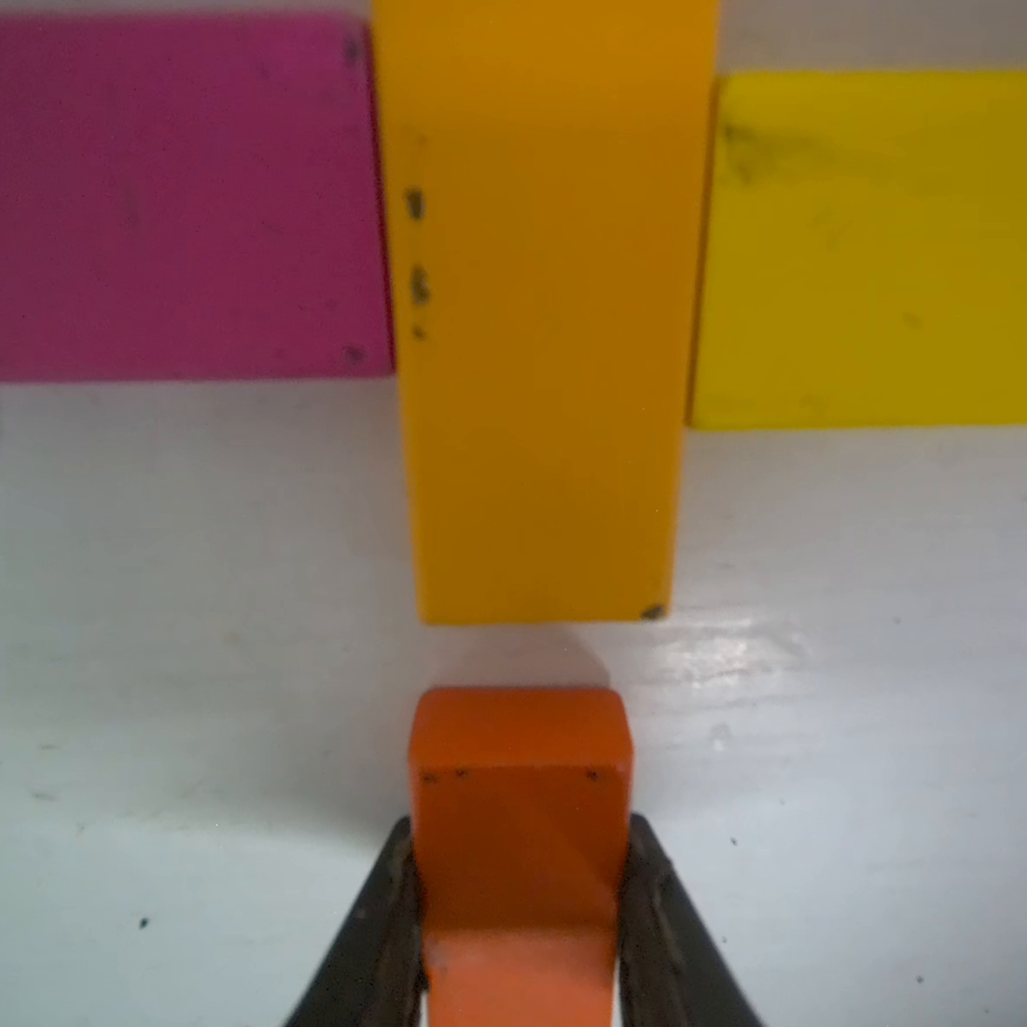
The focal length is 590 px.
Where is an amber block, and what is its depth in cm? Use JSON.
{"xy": [545, 314], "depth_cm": 5.6}
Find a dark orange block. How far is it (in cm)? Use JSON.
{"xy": [519, 775], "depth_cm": 7.5}
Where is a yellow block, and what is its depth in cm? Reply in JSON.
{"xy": [1010, 245], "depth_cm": 5.6}
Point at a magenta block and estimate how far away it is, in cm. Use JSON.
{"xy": [54, 197], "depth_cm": 5.2}
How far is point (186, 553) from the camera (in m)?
0.079
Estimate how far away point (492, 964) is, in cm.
8.5
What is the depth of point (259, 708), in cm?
8.8
